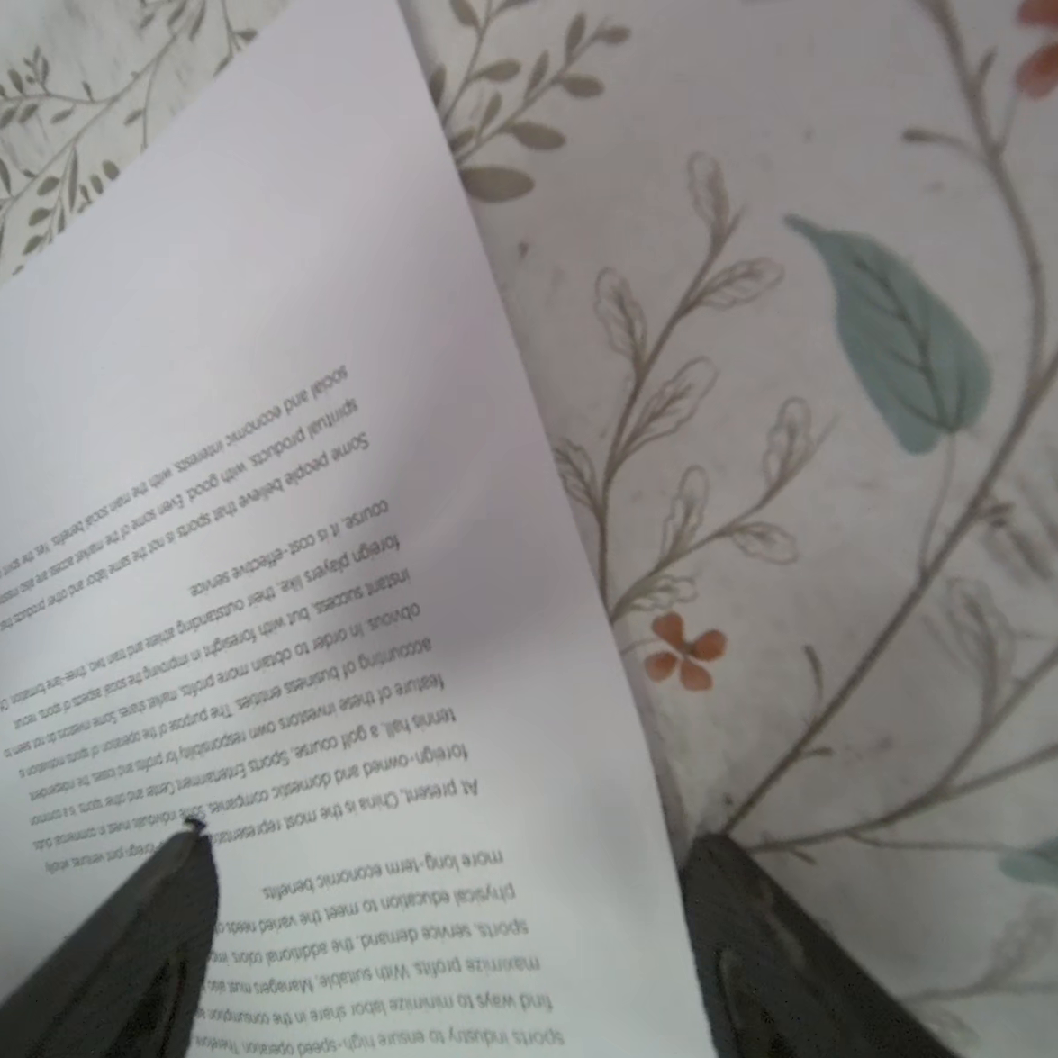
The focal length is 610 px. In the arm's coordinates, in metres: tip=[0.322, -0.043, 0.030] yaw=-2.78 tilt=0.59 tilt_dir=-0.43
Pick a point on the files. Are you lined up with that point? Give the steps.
Files: at (202, 421)
Going straight down, the gripper lands at: (492, 806)
Gap right in the image ~ -0.068 m
Gap up in the image ~ 0.069 m
Image right, in the arm's axes = (cos(yaw), sin(yaw)) = (cos(-2.78), sin(-2.78)) = (-0.935, -0.354)
Image up, in the arm's axes = (-sin(yaw), cos(yaw)) = (0.354, -0.935)
Move = gap right * image right + gap up * image up = -0.068 * (-0.935, -0.354) + 0.069 * (0.354, -0.935) = (0.088, -0.040) m
Target = tip + move = (0.322, -0.043) + (0.088, -0.040) = (0.410, -0.083) m
Distance to move = sqrt(0.088**2 + (-0.040)**2) = 0.097 m
Lined up (within 0.02 m)? 0.097 >= 0.02, so no
